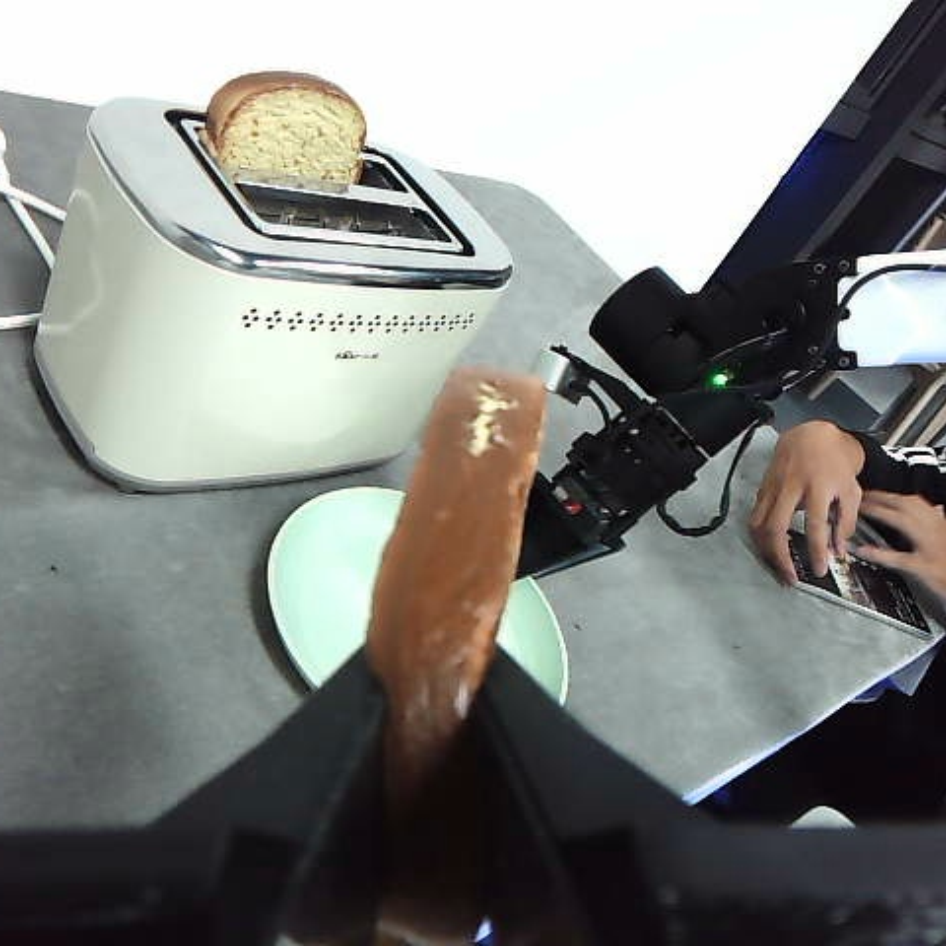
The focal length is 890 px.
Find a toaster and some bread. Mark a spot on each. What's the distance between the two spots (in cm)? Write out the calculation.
Toaster: at (245, 330), depth ≈ 45.3 cm
Bread: at (276, 123), depth ≈ 49.9 cm
Difference in the image plane ≈ 12.2 cm
Depth difference = 49.9 - 45.3 = 4.6 cm
Straight-line distance = √(difference in the image plane² + depth difference²) = √(12.2² + 4.6²) = 13.0 cm
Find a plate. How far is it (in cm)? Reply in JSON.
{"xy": [328, 546], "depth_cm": 56.1}
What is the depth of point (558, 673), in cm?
57.3
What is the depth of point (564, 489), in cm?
50.7
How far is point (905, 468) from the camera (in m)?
0.99
